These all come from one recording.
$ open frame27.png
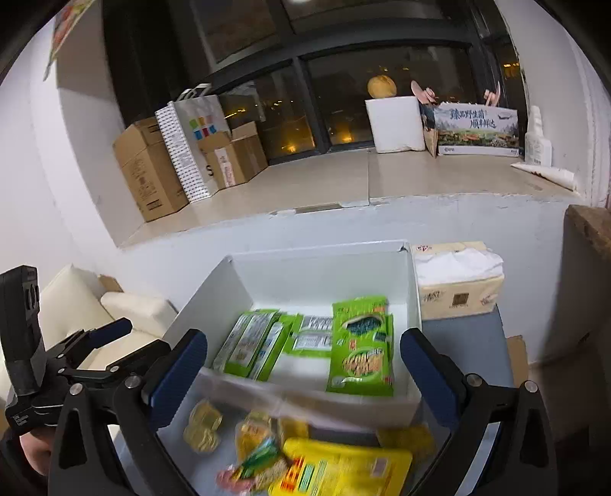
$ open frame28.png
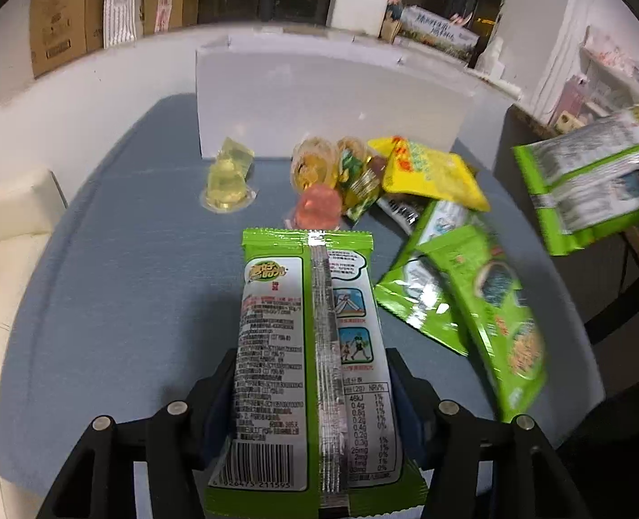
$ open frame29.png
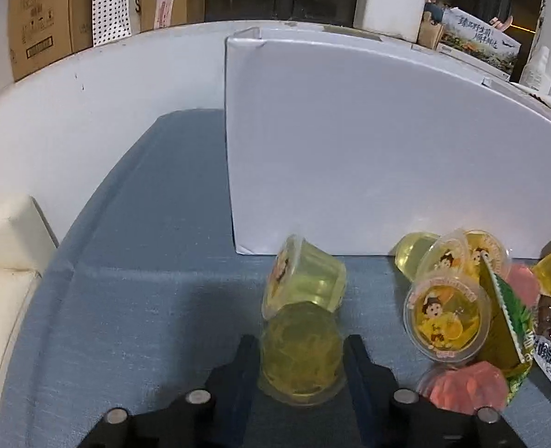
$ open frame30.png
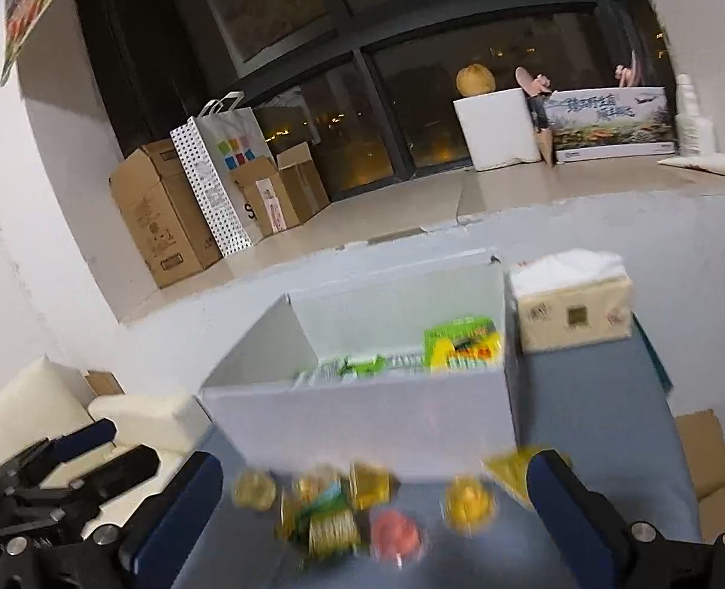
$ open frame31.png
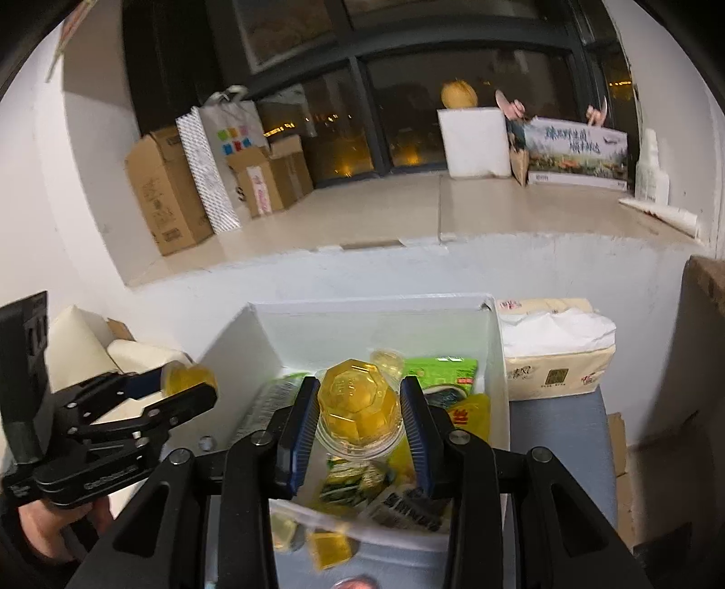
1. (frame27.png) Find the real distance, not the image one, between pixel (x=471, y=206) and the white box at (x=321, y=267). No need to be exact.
I get 30cm.
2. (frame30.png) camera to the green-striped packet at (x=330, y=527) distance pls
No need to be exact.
24cm or so.
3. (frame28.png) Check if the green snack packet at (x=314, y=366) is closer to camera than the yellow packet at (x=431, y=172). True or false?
True.
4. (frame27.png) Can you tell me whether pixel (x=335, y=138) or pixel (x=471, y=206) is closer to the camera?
It looks like pixel (x=471, y=206) is nearer.
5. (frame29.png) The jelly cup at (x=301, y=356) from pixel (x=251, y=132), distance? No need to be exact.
9cm
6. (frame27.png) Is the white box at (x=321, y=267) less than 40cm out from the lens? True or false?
True.
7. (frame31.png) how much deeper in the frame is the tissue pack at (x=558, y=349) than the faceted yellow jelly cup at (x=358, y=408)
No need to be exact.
About 10cm further away.
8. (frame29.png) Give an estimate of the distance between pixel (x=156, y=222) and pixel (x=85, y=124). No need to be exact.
About 38cm.
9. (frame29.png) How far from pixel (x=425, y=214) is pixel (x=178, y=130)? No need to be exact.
Looks like 29cm.
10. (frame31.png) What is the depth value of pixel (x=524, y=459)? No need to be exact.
About 6cm from the camera.
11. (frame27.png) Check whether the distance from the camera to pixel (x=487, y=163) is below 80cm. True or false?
True.
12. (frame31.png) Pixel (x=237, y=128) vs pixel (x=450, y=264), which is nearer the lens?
Pixel (x=450, y=264) is nearer.
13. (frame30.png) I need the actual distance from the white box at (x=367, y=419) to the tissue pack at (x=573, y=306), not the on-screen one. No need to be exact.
They're about 25cm apart.
